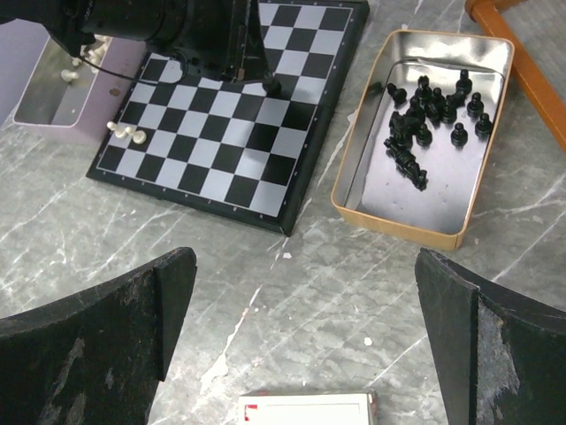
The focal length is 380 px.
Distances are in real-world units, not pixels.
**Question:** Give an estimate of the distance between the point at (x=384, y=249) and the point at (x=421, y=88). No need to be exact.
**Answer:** 6 in.

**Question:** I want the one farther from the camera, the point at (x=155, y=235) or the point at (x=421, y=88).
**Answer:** The point at (x=155, y=235).

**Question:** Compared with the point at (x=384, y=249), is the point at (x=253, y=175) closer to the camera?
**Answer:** No.

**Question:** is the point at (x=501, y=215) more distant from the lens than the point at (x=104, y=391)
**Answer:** Yes.

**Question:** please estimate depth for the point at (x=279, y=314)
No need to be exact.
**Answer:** 15 in.

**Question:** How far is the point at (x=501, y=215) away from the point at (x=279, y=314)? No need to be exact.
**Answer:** 9 in.

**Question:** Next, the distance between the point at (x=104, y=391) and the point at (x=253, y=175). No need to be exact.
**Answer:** 13 in.

